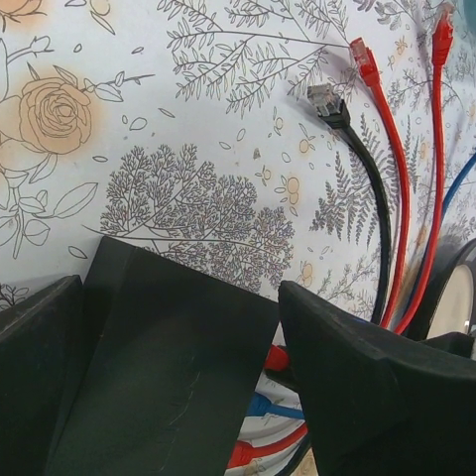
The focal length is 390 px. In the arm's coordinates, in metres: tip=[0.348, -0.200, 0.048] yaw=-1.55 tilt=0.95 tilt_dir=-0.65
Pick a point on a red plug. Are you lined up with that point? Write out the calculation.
Red plug: pixel (368, 69)
Where the gripper would land if it went straight down: (178, 288)
Offset right in the picture ≈ 0.163 m
Offset up in the picture ≈ 0.108 m
Picture right, in the arm's axes = (cos(yaw), sin(yaw)) = (cos(-1.55), sin(-1.55)) = (0.021, -1.000)
Picture up, in the arm's axes = (-sin(yaw), cos(yaw)) = (1.000, 0.021)
Move = offset right × picture right + offset up × picture up = 0.163 × (0.021, -1.000) + 0.108 × (1.000, 0.021) = (0.111, -0.161) m
Target = tip + move = (0.348, -0.200) + (0.111, -0.161) = (0.459, -0.361) m
Length of the move = √(0.111² + (-0.161)²) = 0.196 m
Lined up (within 0.02 m)? 0.196 ≥ 0.02, so no
